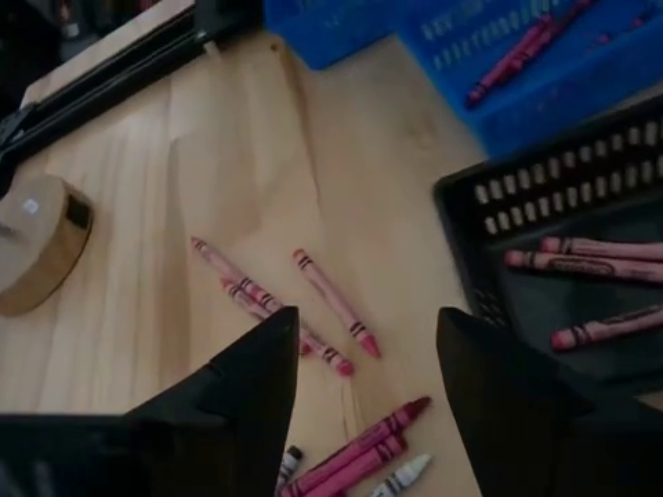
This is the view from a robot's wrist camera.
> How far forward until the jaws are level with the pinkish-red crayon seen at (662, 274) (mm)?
86 mm
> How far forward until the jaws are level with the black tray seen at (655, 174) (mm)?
118 mm
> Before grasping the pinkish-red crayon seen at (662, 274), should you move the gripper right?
yes
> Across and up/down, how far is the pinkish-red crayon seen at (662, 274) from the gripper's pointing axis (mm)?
right 137 mm, down 21 mm
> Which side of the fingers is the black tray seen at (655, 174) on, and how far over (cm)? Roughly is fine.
right 15 cm
